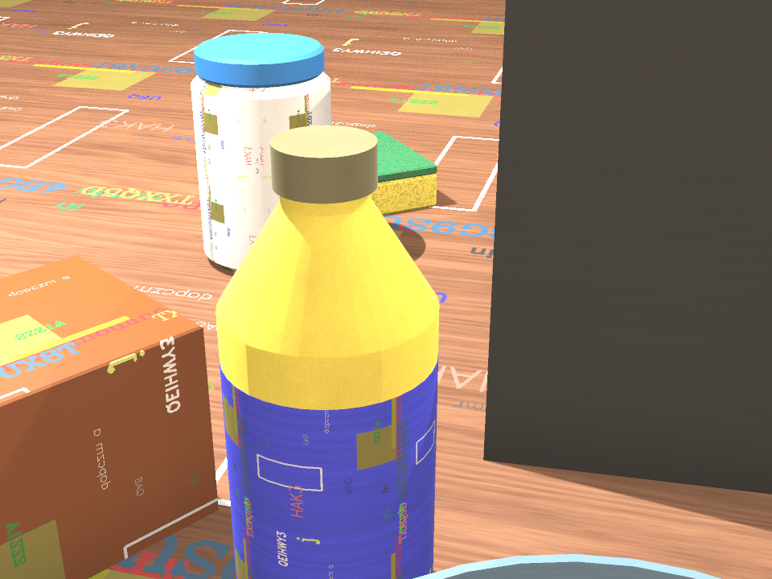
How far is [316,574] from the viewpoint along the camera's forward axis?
12.42 inches

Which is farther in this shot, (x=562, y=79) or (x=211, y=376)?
(x=211, y=376)

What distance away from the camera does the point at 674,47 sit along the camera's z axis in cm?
35.4

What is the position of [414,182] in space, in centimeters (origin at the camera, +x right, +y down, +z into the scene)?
(1.9, -7.0, 69.2)

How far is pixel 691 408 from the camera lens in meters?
0.410

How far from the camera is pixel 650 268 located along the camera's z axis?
389 mm

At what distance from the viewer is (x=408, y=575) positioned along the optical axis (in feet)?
1.080

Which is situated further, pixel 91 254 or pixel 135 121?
pixel 135 121

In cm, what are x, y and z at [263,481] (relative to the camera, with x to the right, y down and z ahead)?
(-3.6, 5.6, 30.8)

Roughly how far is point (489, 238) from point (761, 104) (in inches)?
12.19

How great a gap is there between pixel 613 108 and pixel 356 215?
124 millimetres

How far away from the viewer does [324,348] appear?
0.930ft

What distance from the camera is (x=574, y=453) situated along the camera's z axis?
0.430m

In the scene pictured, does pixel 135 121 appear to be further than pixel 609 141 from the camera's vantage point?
Yes

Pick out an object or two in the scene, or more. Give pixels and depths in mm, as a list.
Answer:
- jar (242, 125): 561 mm

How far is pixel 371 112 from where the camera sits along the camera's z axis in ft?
2.994

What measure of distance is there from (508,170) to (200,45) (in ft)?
0.865

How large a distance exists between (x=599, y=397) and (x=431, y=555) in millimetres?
110
